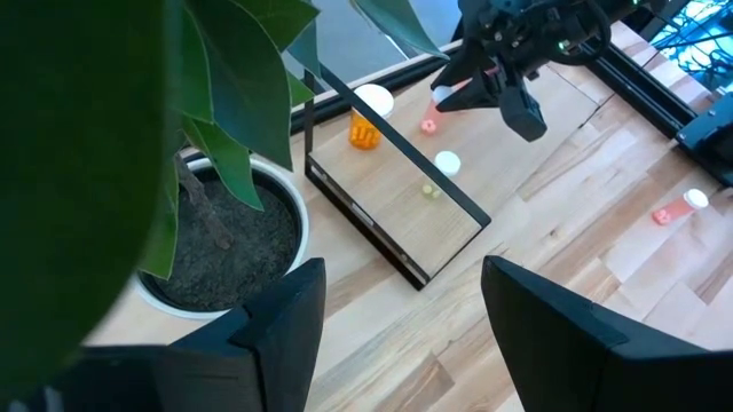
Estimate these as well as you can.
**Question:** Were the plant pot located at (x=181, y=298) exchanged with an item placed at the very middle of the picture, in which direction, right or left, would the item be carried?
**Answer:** left

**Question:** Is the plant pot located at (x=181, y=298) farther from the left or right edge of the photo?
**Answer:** right

